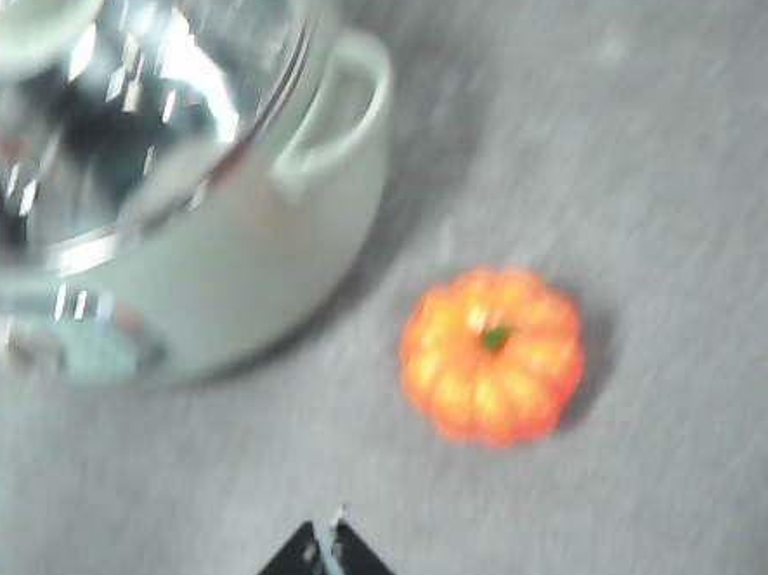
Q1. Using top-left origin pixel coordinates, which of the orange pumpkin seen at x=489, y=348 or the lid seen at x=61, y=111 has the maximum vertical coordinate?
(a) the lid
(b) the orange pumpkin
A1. b

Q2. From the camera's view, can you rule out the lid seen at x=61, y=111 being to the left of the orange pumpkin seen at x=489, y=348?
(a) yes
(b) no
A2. b

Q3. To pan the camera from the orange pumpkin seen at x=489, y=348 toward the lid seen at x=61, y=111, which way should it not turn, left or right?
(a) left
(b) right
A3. b

